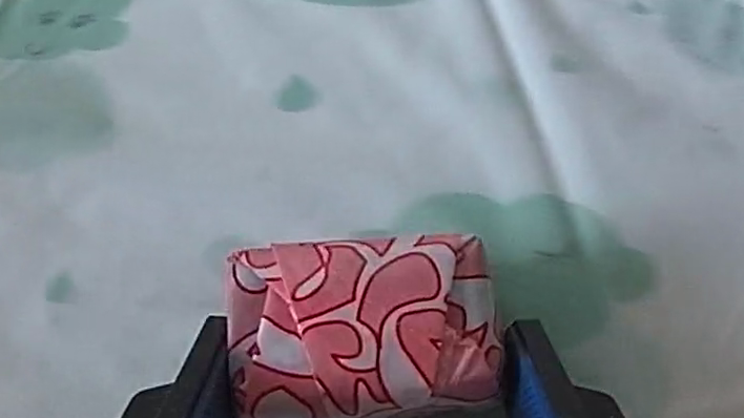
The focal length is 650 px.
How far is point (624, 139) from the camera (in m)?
0.166
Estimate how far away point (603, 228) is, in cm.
14.8
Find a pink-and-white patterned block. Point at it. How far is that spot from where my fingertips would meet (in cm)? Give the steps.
Where the fingertips would meet: pixel (376, 339), depth ≈ 12.9 cm
Pink-and-white patterned block: pixel (338, 328), depth ≈ 10.5 cm
Ahead = object depth − fingertip depth = 10.5 − 12.9 = -2.4 cm
Right of the fingertips ≈ -0.6 cm
Down from the fingertips ≈ -0.9 cm
Distance = √(ahead² + right² + down²) = √((-2.4)² + (-0.6)² + (-0.9)²) = 2.6 cm
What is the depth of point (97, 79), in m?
0.180
